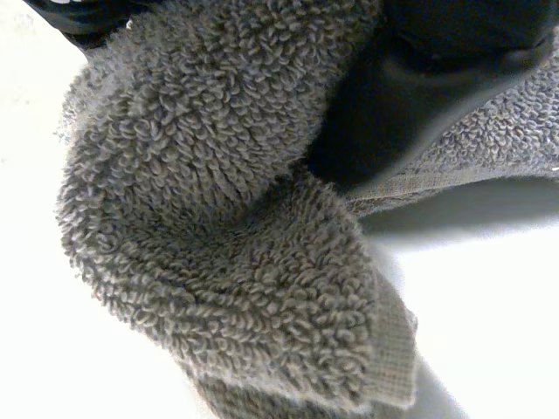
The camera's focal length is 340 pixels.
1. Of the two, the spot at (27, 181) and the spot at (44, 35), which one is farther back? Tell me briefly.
the spot at (44, 35)
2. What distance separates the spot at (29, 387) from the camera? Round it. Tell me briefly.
That's 24 centimetres.
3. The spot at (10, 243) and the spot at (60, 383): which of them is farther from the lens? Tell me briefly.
The spot at (10, 243), it's more distant.
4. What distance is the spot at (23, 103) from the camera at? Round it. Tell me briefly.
The depth is 58 centimetres.
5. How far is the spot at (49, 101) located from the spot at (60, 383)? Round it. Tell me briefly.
Best guess: 54 centimetres.
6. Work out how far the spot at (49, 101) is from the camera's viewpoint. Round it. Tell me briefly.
60 centimetres.
